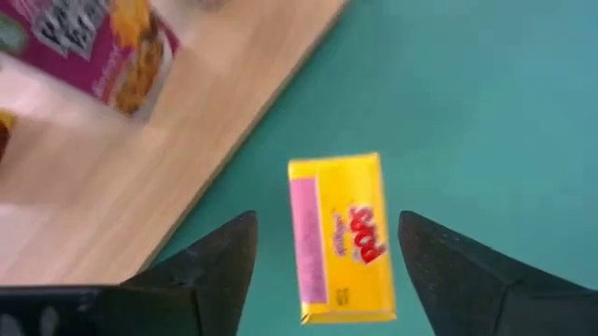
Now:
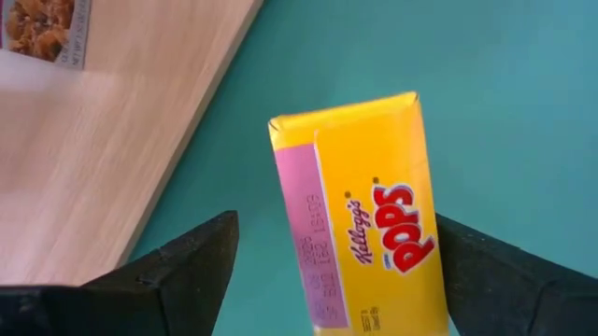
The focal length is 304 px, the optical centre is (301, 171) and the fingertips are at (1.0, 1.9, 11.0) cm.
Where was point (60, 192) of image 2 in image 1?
[105, 211]
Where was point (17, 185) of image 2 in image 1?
[73, 202]
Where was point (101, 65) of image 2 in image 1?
[159, 124]
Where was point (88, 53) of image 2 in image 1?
[152, 115]
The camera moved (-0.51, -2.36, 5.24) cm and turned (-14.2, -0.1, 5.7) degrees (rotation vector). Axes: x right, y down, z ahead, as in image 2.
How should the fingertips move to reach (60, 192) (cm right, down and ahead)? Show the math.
Match in image 1: (105, 211)
Lens distortion: small
Corrected for the turn = (105, 211) rotated by (14.2, 0.1, -5.7) degrees = (109, 155)
Shift in x = 109 − 60 = 49 px
Pixels from centre = 109 − 301 = -192 px
Depth = (focal length × move right − pixels from centre × move ahead) ÷ shift = (304 × (-0.51) − (-192) × 5.24) ÷ 49 = (-155.04 − (-1006.08)) ÷ 49 = 851.04 ÷ 49 = 17.4 cm
Right of the camera ≈ -14.0 cm
Down from the camera ≈ 1.3 cm
Offset = (right, down, depth) − fingertips = (-14.0, 1.3, 17.4) − (1.0, 1.9, 11.0) = (-15.0, -0.6, 6.4) cm
If I closed now, would that point be between the fingertips? no
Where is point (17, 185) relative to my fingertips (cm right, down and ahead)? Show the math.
Match in image 1: (73, 202)
Lens distortion: small
Corrected for the turn = (73, 202) rotated by (14.2, 0.1, -5.7) degrees = (75, 149)
Shift in x = 75 − 17 = 58 px
Pixels from centre = 75 − 301 = -226 px
Depth = (focal length × move right − pixels from centre × move ahead) ÷ shift = (304 × (-0.51) − (-226) × 5.24) ÷ 58 = (-155.04 − (-1184.24)) ÷ 58 = 1029.2 ÷ 58 = 17.7 cm
Right of the camera ≈ -16.8 cm
Down from the camera ≈ 0.8 cm
Offset = (right, down, depth) − fingertips = (-16.8, 0.8, 17.7) − (1.0, 1.9, 11.0) = (-17.8, -1.1, 6.7) cm
If I closed now, would that point be between the fingertips? no
